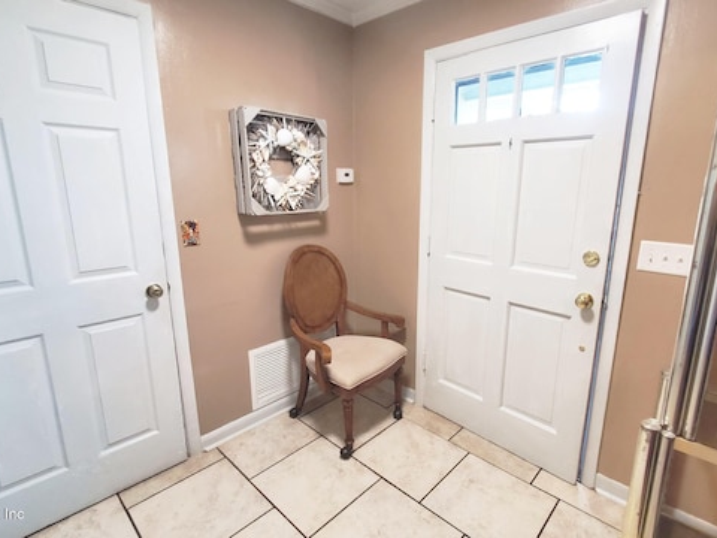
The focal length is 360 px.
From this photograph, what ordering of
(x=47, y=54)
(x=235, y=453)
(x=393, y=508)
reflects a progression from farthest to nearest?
(x=235, y=453), (x=393, y=508), (x=47, y=54)

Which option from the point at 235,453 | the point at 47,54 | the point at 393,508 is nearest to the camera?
the point at 47,54

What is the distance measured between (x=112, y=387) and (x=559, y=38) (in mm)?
2387

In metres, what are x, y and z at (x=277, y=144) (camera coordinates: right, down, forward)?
(-0.42, -0.65, 1.90)

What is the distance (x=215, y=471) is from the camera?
1791 millimetres

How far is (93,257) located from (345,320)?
142 cm

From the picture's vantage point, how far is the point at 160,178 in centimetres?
161

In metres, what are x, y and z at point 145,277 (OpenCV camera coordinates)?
(-0.94, 0.04, 1.62)

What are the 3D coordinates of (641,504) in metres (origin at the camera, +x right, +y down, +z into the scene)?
(0.80, 0.67, 1.02)

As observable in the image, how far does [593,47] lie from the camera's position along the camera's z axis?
4.57ft

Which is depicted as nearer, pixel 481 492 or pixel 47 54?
pixel 47 54

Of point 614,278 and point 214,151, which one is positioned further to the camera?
point 214,151

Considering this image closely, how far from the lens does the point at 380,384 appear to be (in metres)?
2.53

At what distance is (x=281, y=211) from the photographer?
195 cm

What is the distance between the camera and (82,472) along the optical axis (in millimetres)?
1567

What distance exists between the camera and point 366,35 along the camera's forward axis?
2162 millimetres

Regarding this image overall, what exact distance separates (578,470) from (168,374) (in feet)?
6.51

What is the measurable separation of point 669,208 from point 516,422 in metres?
1.18

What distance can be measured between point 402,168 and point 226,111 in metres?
0.98

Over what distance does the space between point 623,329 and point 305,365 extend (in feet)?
5.06

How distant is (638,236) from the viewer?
4.63 feet

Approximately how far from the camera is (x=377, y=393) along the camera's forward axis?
246 cm
